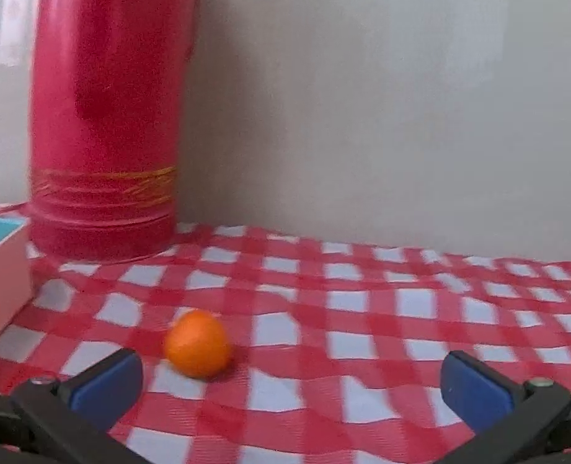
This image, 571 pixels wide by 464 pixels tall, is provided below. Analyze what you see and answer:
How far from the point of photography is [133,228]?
37.4 cm

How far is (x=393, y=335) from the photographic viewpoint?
31.3 cm

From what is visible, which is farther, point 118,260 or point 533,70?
point 533,70

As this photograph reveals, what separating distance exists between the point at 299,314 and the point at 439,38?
1.074 ft

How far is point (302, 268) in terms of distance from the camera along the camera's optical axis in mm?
406

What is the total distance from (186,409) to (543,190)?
466 millimetres

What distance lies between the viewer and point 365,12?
437 millimetres

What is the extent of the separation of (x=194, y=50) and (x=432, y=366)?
0.379 meters

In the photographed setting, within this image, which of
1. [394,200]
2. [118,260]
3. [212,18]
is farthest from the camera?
[394,200]

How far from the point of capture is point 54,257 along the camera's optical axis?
0.358 metres

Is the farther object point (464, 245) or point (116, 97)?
point (464, 245)

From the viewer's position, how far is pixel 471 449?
0.063 metres

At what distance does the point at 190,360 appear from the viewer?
234 millimetres

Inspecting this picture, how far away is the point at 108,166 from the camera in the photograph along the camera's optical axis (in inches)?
13.65

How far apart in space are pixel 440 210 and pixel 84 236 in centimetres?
36.9

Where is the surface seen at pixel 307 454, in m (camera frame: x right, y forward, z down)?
(0.010, 0.201, 0.105)

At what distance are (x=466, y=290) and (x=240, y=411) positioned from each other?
0.255m

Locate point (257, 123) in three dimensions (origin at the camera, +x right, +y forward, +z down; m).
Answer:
(-0.029, 0.476, -0.114)

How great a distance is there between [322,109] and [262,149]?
0.076 metres

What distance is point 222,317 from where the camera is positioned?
0.311m

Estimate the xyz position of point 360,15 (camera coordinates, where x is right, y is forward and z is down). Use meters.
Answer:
(0.077, 0.438, -0.225)

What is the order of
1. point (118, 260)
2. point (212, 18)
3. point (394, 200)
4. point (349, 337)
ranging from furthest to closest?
1. point (394, 200)
2. point (212, 18)
3. point (118, 260)
4. point (349, 337)

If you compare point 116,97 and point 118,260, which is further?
point 118,260
